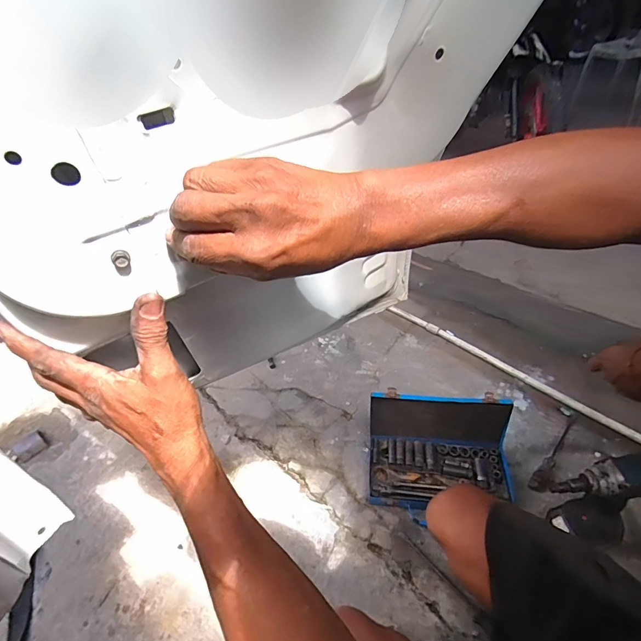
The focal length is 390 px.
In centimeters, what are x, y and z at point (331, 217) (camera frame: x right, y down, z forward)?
(0.7, -6.5, 24.8)

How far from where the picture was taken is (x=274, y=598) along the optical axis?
28.1 cm

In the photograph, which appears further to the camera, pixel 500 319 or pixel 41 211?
pixel 500 319

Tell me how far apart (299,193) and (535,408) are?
96.2 centimetres

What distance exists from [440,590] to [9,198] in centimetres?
85.6

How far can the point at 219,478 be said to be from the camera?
311 mm

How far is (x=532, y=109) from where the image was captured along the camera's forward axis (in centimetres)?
140.2

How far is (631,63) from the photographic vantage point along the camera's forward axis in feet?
6.043

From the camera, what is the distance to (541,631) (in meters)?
0.469

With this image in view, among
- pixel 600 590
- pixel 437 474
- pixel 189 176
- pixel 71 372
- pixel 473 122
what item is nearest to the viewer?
pixel 189 176

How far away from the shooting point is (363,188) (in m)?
0.261

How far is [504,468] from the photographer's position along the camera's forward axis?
0.851 meters

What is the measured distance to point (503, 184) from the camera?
262mm

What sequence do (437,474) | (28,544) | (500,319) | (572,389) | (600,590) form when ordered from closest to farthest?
(28,544) < (600,590) < (437,474) < (572,389) < (500,319)

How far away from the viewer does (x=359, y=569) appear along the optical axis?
0.769m

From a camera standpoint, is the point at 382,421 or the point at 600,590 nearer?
the point at 600,590

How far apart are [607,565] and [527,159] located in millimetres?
514

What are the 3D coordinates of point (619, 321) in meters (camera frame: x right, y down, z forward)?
(0.871, 0.004, 1.141)

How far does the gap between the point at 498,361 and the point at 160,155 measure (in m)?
1.037

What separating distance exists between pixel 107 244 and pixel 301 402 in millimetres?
858

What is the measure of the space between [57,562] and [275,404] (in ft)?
1.943

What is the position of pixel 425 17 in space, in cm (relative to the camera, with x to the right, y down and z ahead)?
(7.5, -21.6, 27.9)

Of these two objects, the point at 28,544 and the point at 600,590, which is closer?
the point at 28,544
